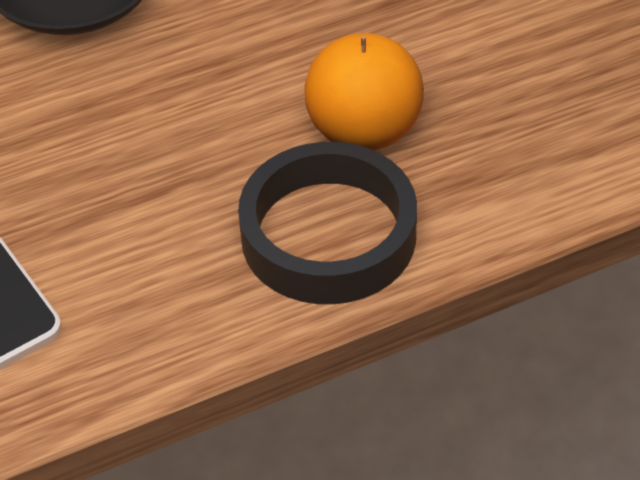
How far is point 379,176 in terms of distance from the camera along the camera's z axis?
32.34 inches

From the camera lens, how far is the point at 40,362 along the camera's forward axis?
77.0cm

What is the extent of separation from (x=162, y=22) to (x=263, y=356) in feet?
0.867

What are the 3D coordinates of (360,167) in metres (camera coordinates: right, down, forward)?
(0.022, -0.040, 0.828)

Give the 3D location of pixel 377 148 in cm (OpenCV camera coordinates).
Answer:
(3.2, -5.1, 84.1)

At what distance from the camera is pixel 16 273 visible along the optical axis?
31.42 inches

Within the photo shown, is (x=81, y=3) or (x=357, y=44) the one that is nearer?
(x=357, y=44)

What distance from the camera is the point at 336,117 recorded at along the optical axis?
2.699ft

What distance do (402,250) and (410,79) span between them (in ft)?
0.330

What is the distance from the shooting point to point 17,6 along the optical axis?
938 mm

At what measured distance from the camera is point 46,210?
837 millimetres

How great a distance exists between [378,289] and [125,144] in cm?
18.0

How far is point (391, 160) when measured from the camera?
821mm

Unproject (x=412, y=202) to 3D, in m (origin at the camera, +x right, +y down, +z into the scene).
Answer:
(0.049, -0.020, 0.801)

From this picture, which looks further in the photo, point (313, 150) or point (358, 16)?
point (358, 16)

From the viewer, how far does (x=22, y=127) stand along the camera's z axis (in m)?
0.880

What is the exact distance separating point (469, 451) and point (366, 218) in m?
1.002

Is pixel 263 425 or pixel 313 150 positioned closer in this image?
pixel 313 150

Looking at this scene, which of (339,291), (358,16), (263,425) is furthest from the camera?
(263,425)

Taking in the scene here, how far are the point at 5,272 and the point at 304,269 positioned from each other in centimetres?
16.0

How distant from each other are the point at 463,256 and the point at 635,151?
12.6 centimetres

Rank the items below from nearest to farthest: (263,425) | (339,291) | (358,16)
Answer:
(339,291), (358,16), (263,425)

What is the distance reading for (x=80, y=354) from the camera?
773 mm
